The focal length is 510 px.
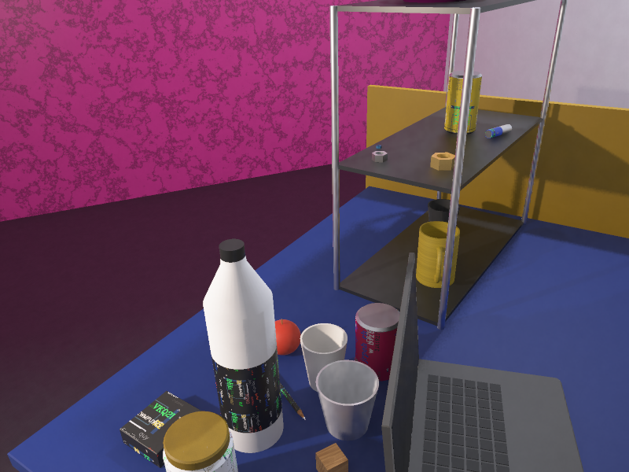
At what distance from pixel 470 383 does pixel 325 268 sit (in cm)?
43.9

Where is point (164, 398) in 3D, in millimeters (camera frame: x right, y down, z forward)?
(-228, 247, 769)

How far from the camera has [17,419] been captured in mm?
1786

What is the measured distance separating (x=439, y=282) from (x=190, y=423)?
0.607m

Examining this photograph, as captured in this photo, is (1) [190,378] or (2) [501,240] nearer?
(1) [190,378]

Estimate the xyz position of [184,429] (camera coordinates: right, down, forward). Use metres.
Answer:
(-0.155, 0.230, 0.603)

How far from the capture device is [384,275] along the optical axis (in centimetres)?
109.4

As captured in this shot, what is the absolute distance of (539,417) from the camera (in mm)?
737

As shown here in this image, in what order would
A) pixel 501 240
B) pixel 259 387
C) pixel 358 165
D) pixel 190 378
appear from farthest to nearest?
pixel 501 240 > pixel 358 165 > pixel 190 378 > pixel 259 387

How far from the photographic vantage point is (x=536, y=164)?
1225 mm

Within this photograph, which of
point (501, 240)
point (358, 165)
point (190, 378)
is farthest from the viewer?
point (501, 240)

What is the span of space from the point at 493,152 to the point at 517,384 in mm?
434

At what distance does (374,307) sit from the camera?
821 millimetres

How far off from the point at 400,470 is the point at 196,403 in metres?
0.365

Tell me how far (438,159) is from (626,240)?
2.104ft

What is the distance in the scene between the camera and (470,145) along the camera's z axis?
39.81 inches

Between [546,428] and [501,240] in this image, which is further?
[501,240]

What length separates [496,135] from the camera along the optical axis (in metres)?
1.051

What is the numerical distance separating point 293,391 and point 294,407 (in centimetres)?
4.1

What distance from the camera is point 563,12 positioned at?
1066mm

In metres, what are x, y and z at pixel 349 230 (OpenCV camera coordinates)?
(0.090, -0.013, 1.303)

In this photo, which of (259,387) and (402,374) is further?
(259,387)

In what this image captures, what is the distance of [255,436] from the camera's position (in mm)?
698
